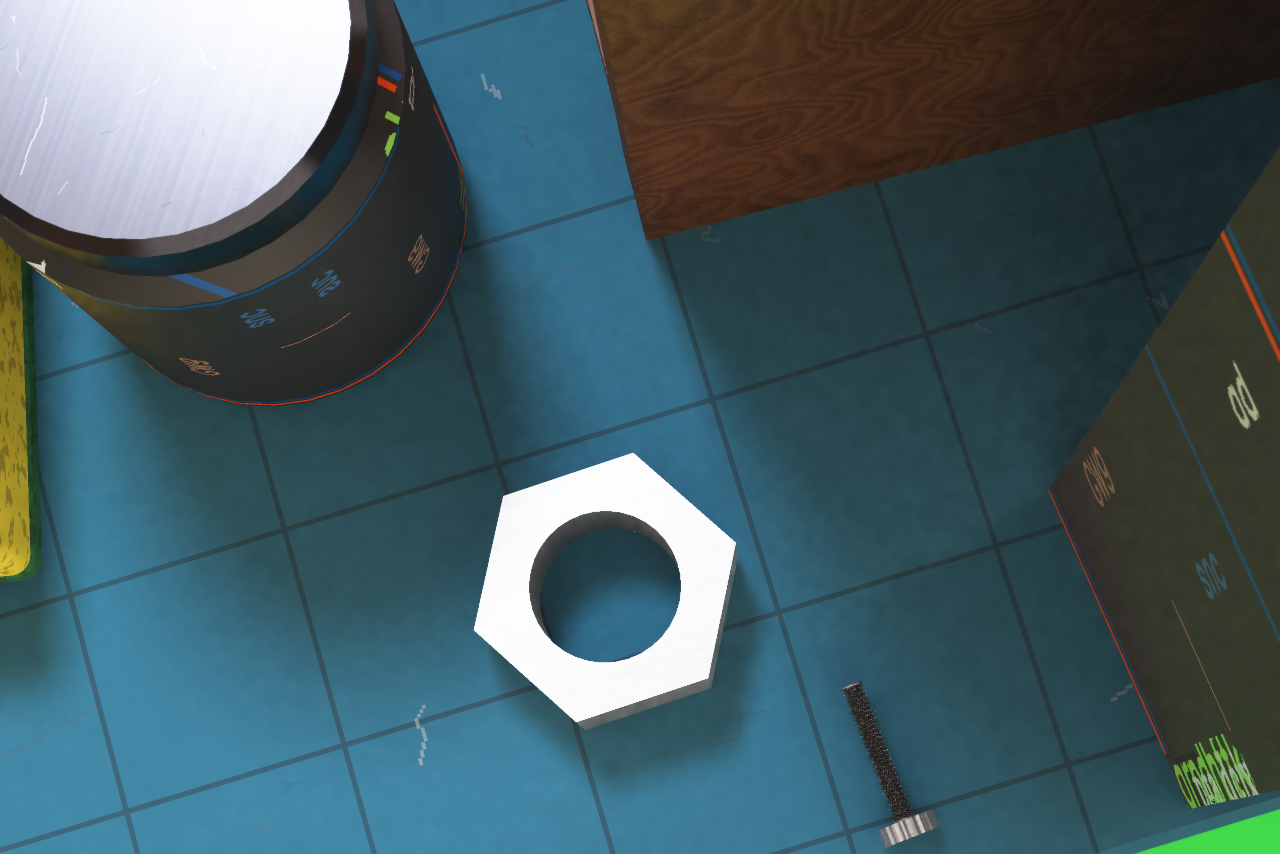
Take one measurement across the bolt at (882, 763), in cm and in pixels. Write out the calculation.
Physical span ≈ 2.7 cm
Edges: (851, 684), (912, 836)
Span in the image = √((912 - 851)² + (836 - 684)²) = 164 px
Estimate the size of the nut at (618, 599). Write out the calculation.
Physical span ≈ 4.5 cm
Edges: (503, 496), (711, 682)
Span in the image = √((711 - 503)² + (682 - 496)²) = 279 px
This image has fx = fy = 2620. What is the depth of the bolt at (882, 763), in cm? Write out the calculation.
Depth = focal length · physical span / span in the image = 2620 · 2.7 / 164 = 43.1 cm
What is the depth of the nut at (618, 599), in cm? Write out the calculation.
Depth = focal length · physical span / span in the image = 2620 · 4.5 / 279 = 42.3 cm
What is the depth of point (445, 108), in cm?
45.8
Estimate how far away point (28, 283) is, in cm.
45.2
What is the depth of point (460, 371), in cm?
44.9
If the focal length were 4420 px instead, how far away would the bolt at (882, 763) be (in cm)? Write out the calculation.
Depth = focal length · physical span / span in the image = 4420 · 2.7 / 164 = 72.8 cm
